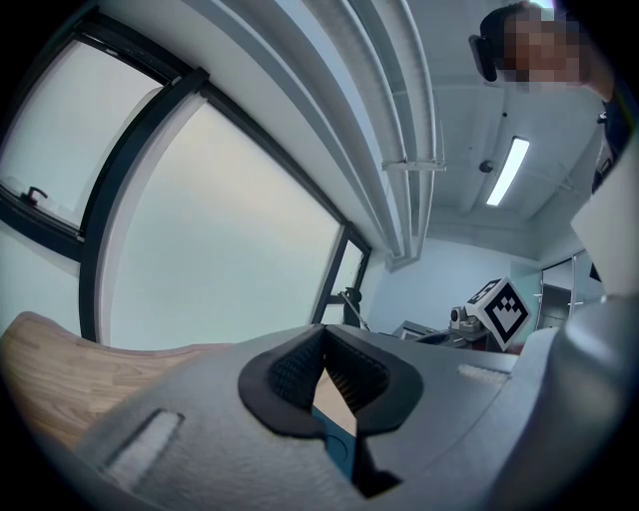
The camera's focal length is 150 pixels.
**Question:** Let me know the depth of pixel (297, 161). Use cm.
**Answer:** 93.4 cm

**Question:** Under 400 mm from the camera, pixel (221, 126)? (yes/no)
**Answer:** No

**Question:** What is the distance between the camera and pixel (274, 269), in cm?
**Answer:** 105.3 cm

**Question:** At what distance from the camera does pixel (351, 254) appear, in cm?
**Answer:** 202.3 cm

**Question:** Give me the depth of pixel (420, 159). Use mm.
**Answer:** 770 mm

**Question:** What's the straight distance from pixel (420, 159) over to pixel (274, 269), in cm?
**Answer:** 125.0 cm

